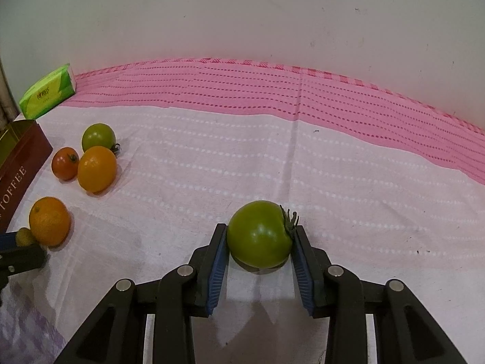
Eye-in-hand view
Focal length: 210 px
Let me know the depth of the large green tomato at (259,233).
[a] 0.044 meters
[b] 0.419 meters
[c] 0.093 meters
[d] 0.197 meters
[c] 0.093 meters
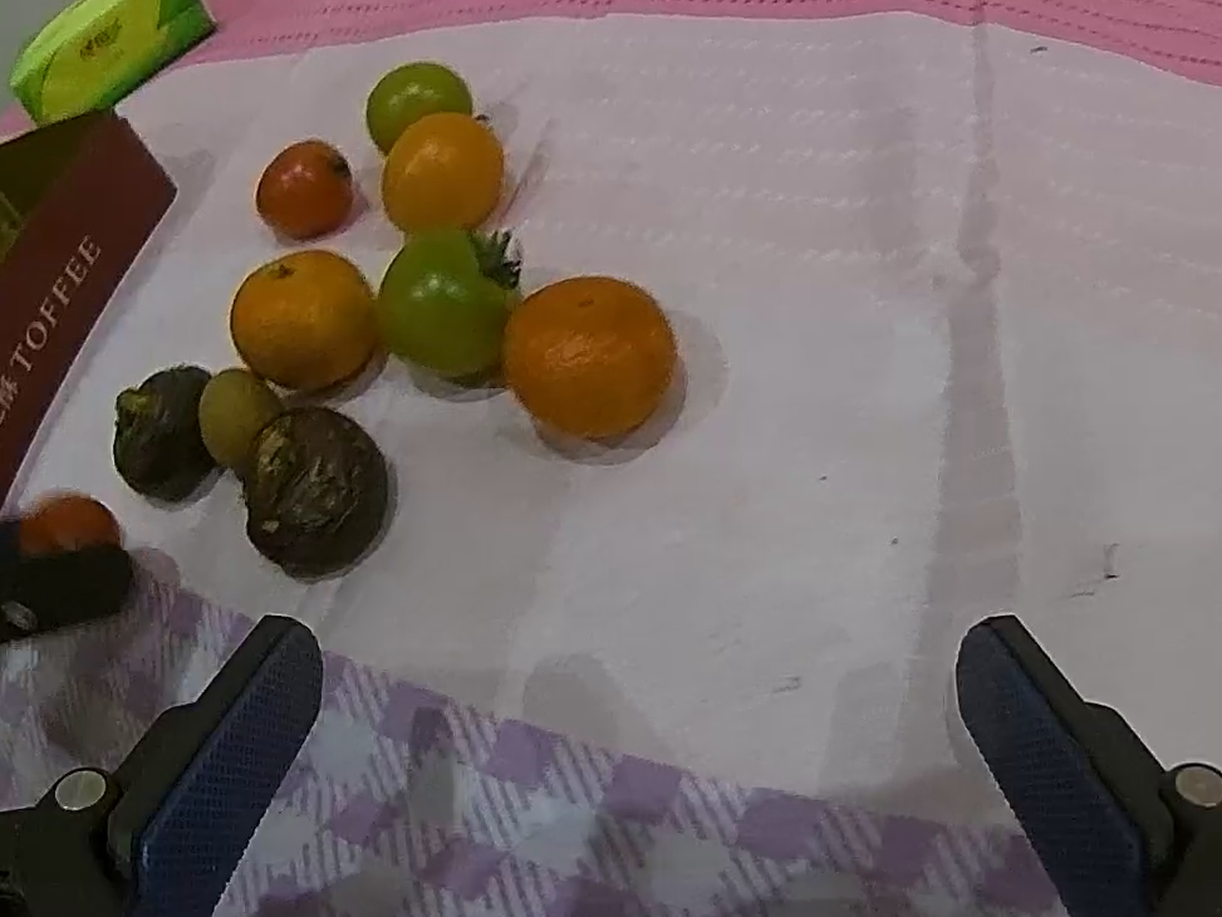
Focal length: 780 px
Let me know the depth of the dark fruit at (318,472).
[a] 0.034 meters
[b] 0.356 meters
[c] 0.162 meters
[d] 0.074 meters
[c] 0.162 meters
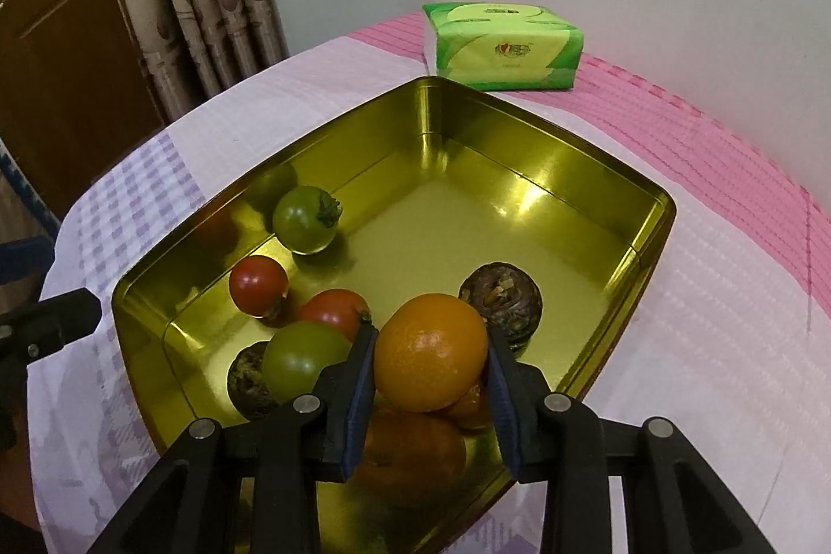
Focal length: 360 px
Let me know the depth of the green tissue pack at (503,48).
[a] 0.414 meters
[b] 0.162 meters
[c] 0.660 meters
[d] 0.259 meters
[d] 0.259 meters
